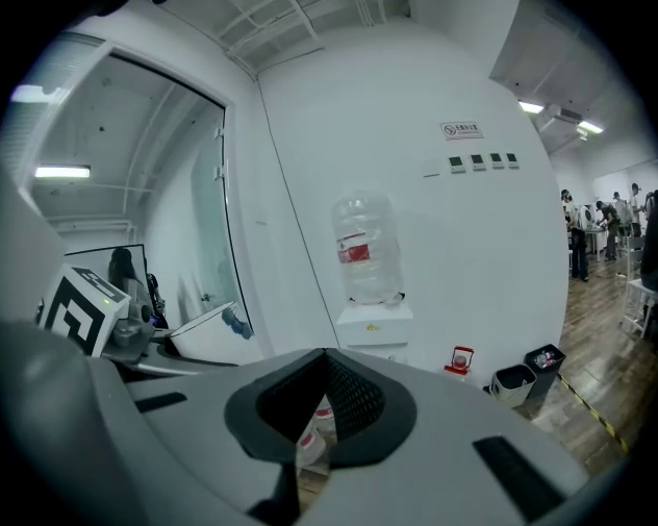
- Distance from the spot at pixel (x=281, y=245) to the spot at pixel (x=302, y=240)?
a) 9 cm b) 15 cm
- b)
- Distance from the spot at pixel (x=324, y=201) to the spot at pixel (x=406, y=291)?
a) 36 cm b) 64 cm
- b)
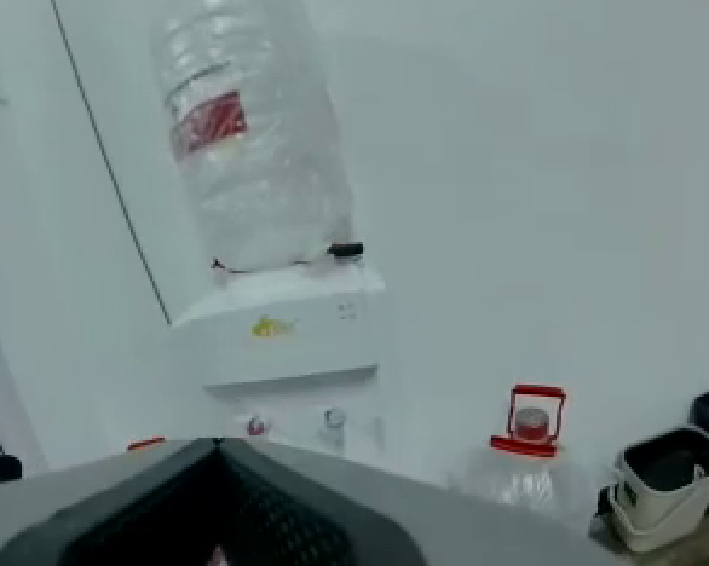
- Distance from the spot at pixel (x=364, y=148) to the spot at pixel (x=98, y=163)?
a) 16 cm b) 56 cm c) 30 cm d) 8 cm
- b)
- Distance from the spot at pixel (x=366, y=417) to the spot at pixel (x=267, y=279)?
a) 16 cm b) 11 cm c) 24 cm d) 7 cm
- c)
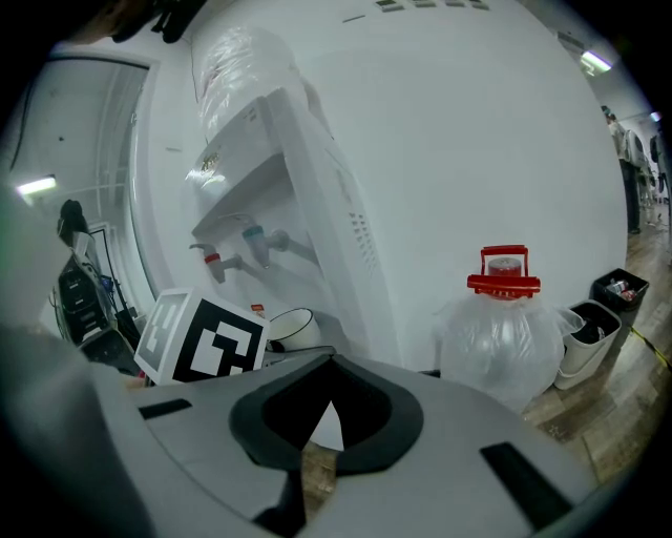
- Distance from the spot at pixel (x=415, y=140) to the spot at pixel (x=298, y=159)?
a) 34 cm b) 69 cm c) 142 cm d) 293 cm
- a)
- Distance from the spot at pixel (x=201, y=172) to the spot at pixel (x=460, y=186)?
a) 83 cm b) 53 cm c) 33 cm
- b)
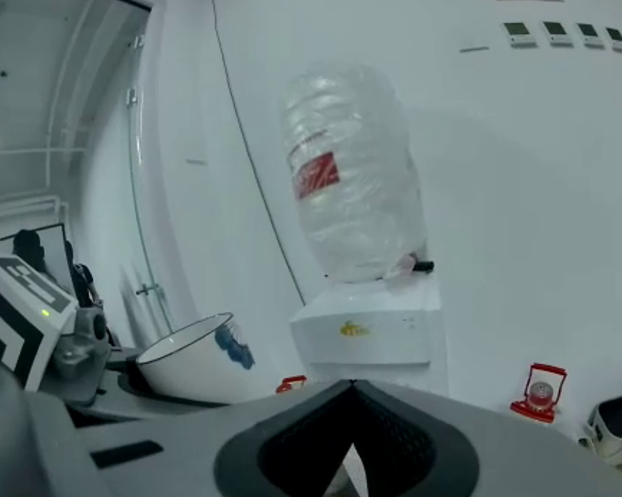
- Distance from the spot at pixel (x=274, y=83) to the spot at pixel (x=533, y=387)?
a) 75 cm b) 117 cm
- b)
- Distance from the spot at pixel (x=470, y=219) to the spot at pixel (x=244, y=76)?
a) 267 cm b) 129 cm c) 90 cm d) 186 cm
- c)
